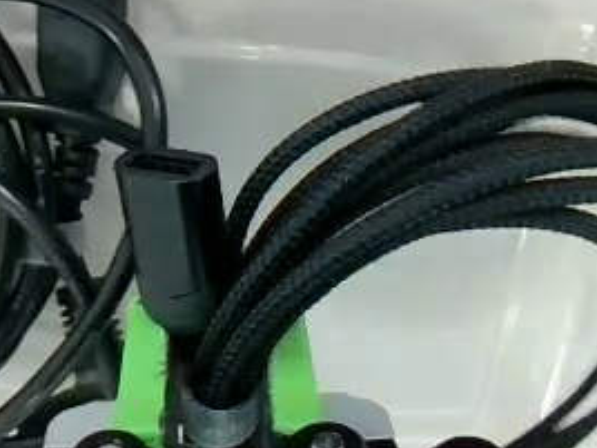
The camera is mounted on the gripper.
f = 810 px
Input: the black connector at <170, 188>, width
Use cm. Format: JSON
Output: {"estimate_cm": 1.4}
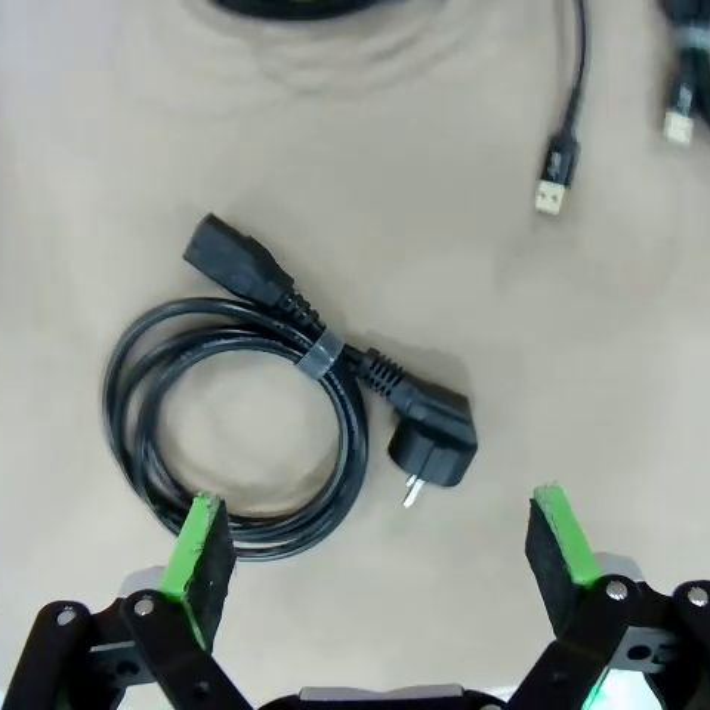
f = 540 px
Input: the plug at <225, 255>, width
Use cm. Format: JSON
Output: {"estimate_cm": 2.3}
